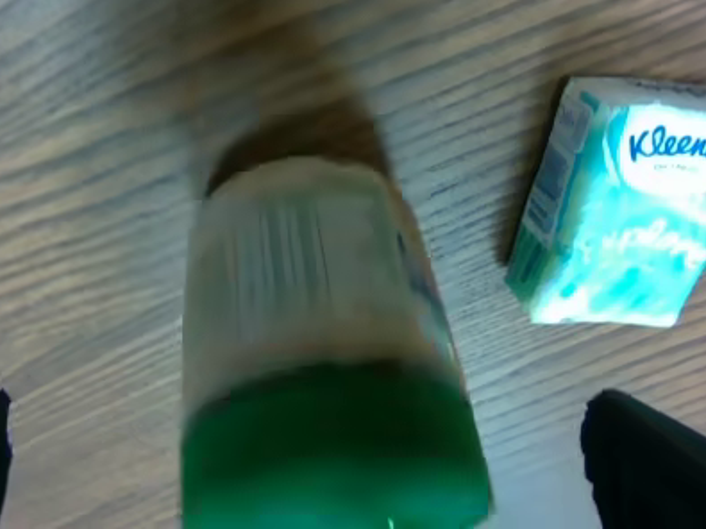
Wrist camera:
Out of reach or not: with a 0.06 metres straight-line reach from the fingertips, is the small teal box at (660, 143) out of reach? Yes.
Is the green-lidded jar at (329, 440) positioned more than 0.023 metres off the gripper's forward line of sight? No.
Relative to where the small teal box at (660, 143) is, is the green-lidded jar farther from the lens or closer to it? closer
